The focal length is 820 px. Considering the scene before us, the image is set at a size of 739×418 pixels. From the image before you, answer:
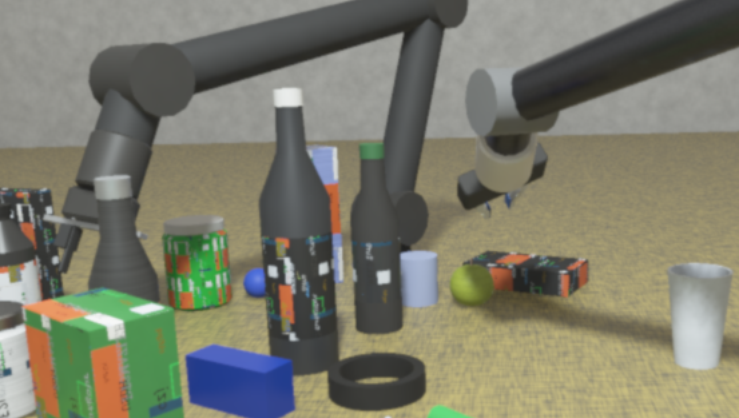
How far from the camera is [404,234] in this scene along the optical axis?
3.845ft

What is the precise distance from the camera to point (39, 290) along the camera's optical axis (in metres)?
1.05

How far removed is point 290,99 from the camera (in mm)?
860

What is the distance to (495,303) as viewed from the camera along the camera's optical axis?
1113 mm

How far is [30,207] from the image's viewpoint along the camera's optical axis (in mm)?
1056

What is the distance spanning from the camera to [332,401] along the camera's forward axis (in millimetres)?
809

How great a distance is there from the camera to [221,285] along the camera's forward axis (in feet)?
3.80

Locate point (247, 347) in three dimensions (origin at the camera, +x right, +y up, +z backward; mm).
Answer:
(-143, -165, -986)

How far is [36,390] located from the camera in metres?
0.63

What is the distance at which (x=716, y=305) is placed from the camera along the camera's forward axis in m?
0.82
